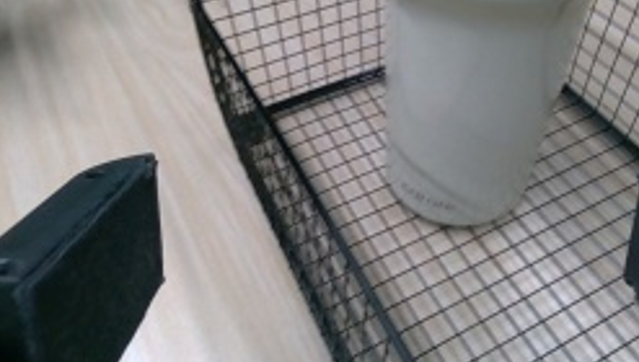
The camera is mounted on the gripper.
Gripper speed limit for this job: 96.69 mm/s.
Q1. What is the depth value of the surface at x=298, y=84? Answer in a sentence.
A1. That's 383 mm.

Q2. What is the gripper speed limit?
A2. 96.69 mm/s

Q3. Which is the more distant of the surface at x=169, y=71 and the tumbler at pixel x=495, y=24? Answer in a sentence.
A3. The farther one is the surface at x=169, y=71.

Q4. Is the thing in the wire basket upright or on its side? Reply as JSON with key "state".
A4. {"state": "upright"}

Q5. Say which is nearer to the lens: the surface at x=345, y=122 or the surface at x=389, y=171. Tell me briefly.
A5. The surface at x=389, y=171, it seems.

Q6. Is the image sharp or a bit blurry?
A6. A bit blurry.

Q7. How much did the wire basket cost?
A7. Can't tell from the photo.

